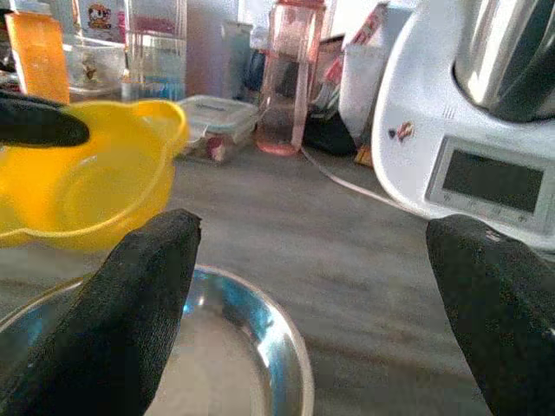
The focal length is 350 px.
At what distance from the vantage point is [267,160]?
1.657 feet

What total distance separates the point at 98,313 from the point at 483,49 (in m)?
0.47

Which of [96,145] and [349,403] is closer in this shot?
[349,403]

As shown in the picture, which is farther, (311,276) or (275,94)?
(275,94)

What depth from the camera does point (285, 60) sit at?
1.604 ft

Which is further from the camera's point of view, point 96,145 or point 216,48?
point 216,48

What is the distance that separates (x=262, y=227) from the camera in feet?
1.13

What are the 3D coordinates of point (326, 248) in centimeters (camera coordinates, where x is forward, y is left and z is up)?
(32.7, -4.7, -4.4)

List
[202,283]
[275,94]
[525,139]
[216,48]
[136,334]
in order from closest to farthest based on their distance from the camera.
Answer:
[136,334], [202,283], [525,139], [275,94], [216,48]

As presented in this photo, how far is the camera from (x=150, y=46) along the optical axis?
0.49 m

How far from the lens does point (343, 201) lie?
1.388ft

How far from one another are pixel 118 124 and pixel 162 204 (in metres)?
0.07

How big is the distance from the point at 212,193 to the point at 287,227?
10.0cm

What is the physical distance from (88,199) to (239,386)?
15.4 centimetres

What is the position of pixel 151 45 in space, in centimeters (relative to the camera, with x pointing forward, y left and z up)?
(49.2, 17.6, 21.9)

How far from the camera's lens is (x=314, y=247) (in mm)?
326

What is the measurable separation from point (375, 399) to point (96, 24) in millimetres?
722

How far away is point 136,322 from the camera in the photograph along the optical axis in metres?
0.06

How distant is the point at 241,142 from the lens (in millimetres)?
493

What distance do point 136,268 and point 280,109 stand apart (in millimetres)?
482

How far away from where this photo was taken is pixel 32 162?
224mm

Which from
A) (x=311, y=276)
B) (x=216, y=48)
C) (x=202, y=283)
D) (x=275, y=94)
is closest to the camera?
(x=202, y=283)

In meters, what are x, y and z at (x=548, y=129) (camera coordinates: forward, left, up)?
(0.376, -0.293, 0.077)
